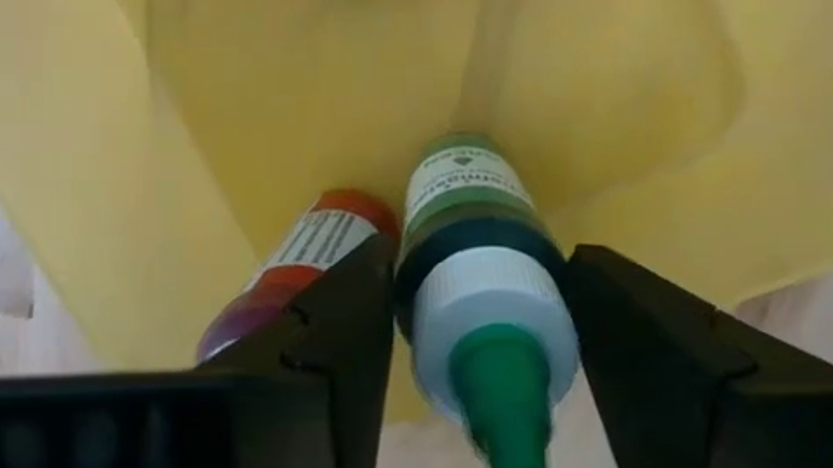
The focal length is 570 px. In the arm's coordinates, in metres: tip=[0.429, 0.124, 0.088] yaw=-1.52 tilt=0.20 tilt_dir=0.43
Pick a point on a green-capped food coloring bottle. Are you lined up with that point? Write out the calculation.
Green-capped food coloring bottle: pixel (479, 272)
Where the gripper would land: (490, 262)
Gap right in the picture ≈ -0.002 m
Gap up in the picture ≈ 0.005 m
Picture right, in the arm's axes = (cos(yaw), sin(yaw)) = (cos(-1.52), sin(-1.52)) = (0.051, -0.999)
Picture up, in the arm's axes = (-sin(yaw), cos(yaw)) = (0.999, 0.051)
Move = gap right * picture right + gap up * picture up = -0.002 * (0.051, -0.999) + 0.005 * (0.999, 0.051) = (0.005, 0.002) m
Target = tip + move = (0.429, 0.124) + (0.005, 0.002) = (0.434, 0.126) m
Distance to move = sqrt(0.005^2 + 0.002^2) = 0.005 m
Lined up (within 0.02 m)? 0.005 < 0.02, so yes
